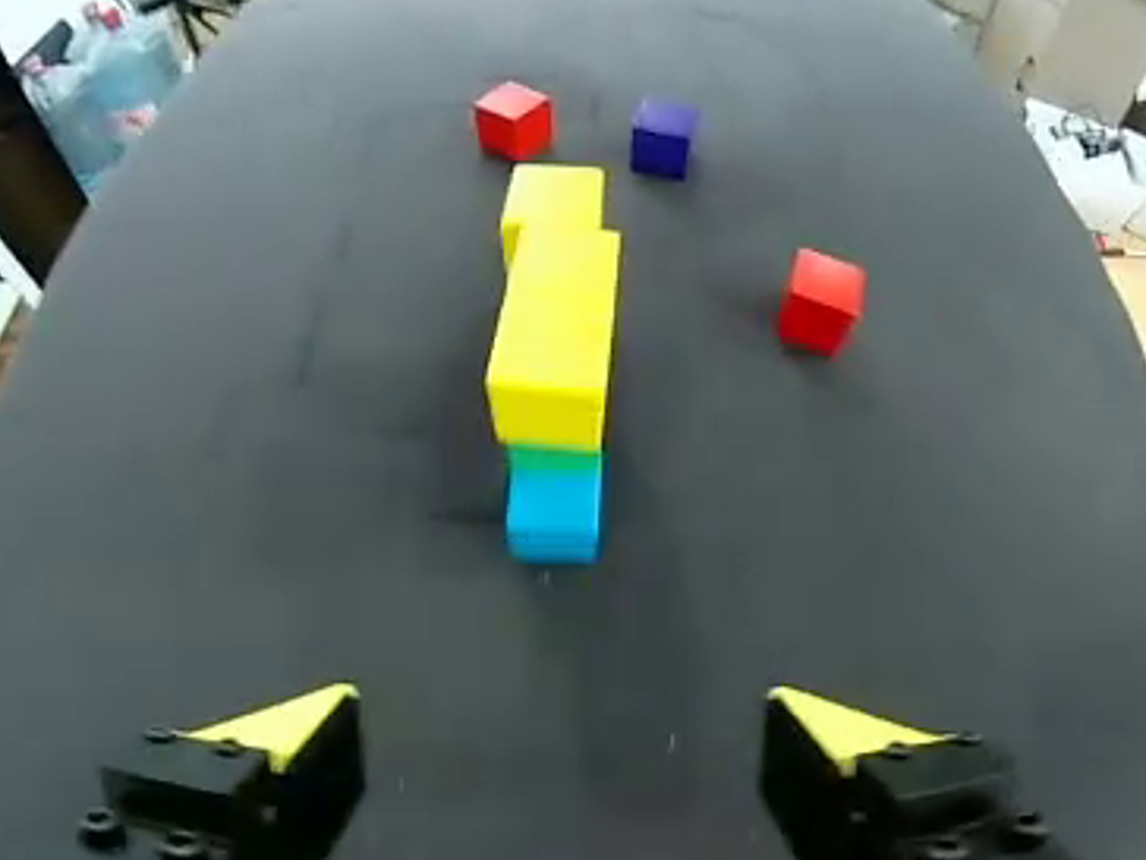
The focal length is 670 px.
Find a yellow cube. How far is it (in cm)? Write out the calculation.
Position in the image: (546, 193)
Edges: (502, 215), (599, 215)
Size in pixels = 599 - 502 = 97 px
Actual size ~ 3.1 cm
Depth = focal length * actual size / size in pixels = 670 * 3.1 / 97 = 21.4 cm
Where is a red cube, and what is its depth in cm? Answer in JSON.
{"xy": [826, 288], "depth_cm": 26.3}
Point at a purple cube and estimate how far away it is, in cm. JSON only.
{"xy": [665, 124], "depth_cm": 31.5}
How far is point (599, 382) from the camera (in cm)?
17.2
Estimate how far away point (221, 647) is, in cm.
22.6
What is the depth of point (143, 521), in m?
0.249
